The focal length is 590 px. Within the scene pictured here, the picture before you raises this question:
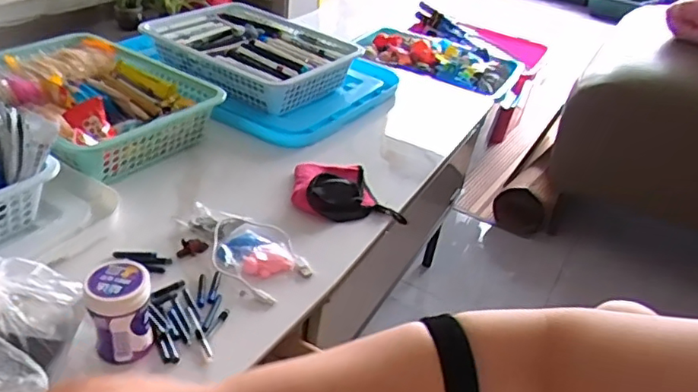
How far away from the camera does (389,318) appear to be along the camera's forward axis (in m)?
1.347

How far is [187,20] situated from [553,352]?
3.290 ft

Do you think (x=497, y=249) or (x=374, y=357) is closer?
(x=374, y=357)

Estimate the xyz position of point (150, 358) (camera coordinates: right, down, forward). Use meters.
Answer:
(-0.182, 0.149, 0.539)

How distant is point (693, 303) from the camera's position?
1.465m

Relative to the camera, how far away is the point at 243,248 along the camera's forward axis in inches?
26.23

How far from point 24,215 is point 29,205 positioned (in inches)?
0.68

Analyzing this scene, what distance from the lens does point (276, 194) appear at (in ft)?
2.625

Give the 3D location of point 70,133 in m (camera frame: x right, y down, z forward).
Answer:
(-0.357, -0.080, 0.753)

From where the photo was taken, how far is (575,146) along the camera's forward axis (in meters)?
1.430

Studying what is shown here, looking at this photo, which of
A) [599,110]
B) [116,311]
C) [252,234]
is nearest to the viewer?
[116,311]

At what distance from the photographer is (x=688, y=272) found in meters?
1.483

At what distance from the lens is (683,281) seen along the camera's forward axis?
1.484 m

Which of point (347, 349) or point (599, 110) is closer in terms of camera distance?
point (347, 349)

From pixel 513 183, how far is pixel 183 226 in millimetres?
1042

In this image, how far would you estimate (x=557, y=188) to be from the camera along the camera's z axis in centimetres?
149.3

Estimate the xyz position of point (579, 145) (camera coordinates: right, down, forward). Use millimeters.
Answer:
(555, -122, 1426)

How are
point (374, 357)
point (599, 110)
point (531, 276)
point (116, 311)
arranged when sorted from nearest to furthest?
point (374, 357), point (116, 311), point (599, 110), point (531, 276)

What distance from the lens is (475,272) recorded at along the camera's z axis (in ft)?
4.961

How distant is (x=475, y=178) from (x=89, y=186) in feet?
4.100

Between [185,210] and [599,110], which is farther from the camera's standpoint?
[599,110]

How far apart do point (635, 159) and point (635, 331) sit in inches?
48.92

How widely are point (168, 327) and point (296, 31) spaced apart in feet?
2.401
